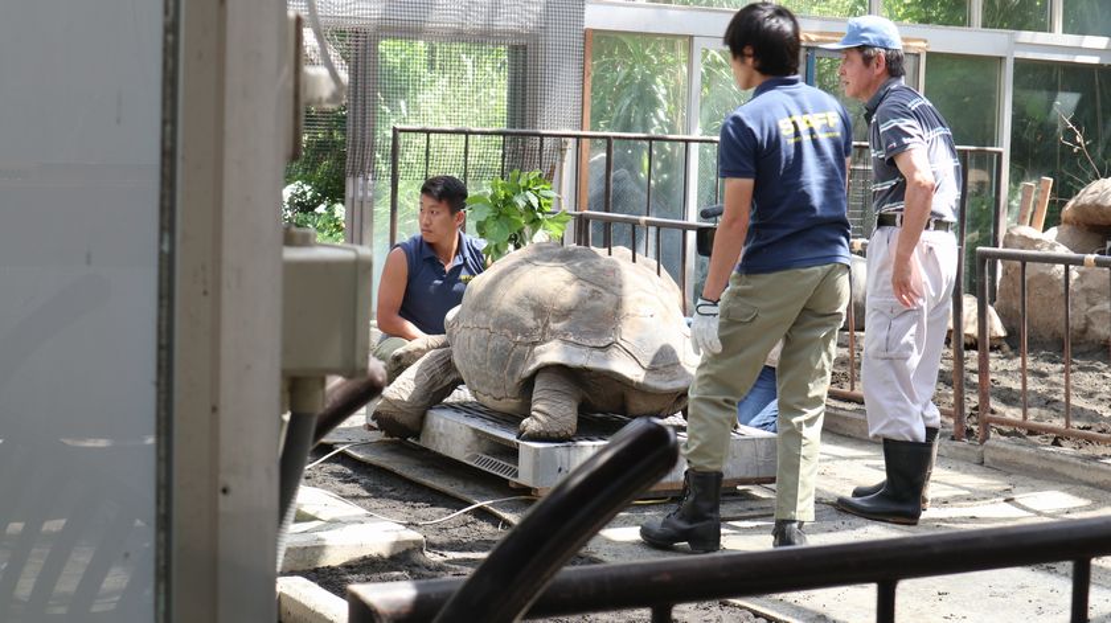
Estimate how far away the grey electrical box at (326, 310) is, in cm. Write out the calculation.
Edges: (326, 244), (326, 375)
True size ~ 10.4 cm
Size in pixels = 375 - 244 = 131 px
Focal length ~ 1420 px
Depth = focal length * true size / size in pixels = 1420 * 10.4 / 131 = 112.7 cm
